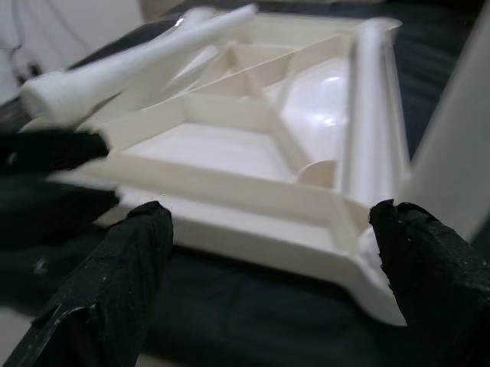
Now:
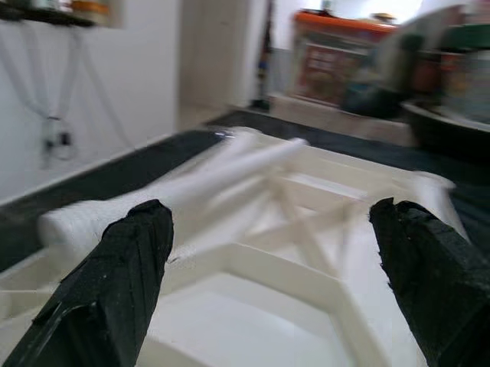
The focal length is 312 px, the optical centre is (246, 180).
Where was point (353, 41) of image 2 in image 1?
out of view
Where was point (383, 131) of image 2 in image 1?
out of view
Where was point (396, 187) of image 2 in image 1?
[341, 36]
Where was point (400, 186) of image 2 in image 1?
[347, 34]
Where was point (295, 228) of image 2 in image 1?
[240, 79]
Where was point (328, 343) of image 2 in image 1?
[262, 147]
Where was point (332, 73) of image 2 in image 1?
out of view
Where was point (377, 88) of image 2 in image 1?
out of view
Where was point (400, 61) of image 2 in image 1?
out of view
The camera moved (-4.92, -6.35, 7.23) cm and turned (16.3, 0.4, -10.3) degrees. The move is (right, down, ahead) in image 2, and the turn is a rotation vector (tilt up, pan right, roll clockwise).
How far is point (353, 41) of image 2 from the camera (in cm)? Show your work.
Same point in image 1: out of view, so can't triangulate
Depth ~ 101.6 cm
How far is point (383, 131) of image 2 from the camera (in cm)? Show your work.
Same point in image 1: out of view, so can't triangulate
Depth ~ 103.1 cm
